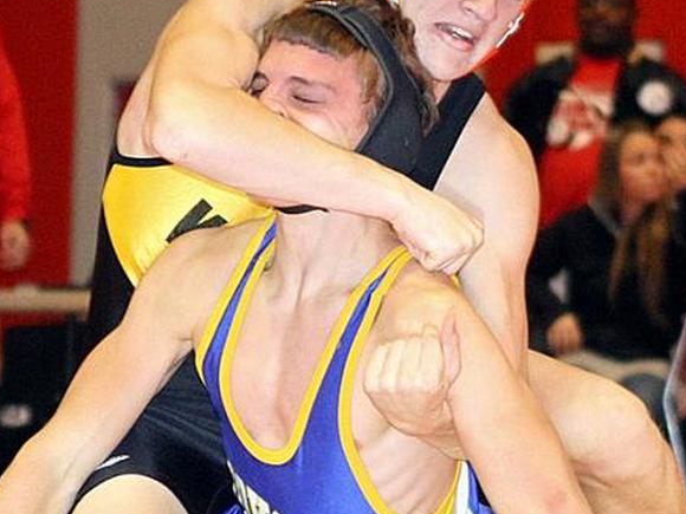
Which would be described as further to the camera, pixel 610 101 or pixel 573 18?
pixel 573 18

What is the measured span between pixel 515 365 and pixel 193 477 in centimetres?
60

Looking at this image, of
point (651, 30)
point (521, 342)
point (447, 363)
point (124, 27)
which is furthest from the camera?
point (124, 27)

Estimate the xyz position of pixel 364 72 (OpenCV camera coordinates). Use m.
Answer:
(0.03, -0.23, 5.83)

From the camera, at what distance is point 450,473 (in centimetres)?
604

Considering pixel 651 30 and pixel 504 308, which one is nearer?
pixel 504 308

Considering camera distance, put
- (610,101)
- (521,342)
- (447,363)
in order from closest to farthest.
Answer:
1. (447,363)
2. (521,342)
3. (610,101)

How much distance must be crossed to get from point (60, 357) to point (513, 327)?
9053 mm

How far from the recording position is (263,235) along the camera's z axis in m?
6.23

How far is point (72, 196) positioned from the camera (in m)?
21.3

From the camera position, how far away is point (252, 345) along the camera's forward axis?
6.04 meters

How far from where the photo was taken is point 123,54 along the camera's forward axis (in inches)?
833

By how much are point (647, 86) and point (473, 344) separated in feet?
26.5

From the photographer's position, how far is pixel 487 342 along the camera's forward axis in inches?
217

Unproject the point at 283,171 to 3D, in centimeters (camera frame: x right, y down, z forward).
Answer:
(-7, -10, 548)

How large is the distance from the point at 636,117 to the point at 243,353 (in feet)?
23.9

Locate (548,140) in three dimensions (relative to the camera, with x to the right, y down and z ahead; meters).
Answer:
(0.61, -0.35, 13.73)

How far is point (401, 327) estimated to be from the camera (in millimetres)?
5535

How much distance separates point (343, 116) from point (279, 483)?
1.59 feet

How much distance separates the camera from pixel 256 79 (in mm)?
5925

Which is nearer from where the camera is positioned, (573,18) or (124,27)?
(573,18)

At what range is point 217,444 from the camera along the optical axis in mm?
6557

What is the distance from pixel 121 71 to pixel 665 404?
8.00 m
